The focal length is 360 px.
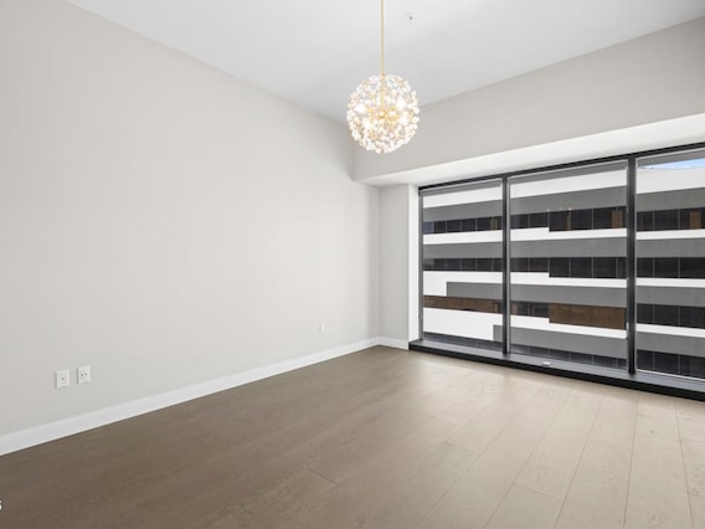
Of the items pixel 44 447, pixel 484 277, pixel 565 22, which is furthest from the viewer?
pixel 484 277

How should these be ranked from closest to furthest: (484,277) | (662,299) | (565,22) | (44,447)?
(44,447), (565,22), (662,299), (484,277)

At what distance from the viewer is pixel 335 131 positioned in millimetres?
4657

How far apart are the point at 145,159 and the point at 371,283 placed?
3229mm

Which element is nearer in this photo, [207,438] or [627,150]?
[207,438]

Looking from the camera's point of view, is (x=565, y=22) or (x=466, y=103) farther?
(x=466, y=103)

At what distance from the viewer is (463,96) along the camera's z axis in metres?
3.92

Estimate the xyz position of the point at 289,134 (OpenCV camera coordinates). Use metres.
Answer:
(-0.71, -1.46, 4.05)

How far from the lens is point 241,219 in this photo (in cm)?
356

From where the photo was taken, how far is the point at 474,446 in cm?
237

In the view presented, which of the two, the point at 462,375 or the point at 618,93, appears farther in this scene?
the point at 462,375

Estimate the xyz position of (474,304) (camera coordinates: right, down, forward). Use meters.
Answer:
(1.60, 0.53, 4.76)

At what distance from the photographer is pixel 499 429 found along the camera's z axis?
2.62 metres

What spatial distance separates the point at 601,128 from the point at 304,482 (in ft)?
11.6

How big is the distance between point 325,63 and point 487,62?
1487 mm

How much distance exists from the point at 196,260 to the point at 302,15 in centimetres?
216

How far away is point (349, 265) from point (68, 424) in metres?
3.24

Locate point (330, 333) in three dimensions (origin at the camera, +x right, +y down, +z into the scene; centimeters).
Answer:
(-28, 87, 455)

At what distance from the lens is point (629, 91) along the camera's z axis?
298cm

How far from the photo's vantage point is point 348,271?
4.81 metres

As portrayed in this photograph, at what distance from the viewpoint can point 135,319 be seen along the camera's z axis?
111 inches

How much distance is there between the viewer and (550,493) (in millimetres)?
1883

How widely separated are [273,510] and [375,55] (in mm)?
3426
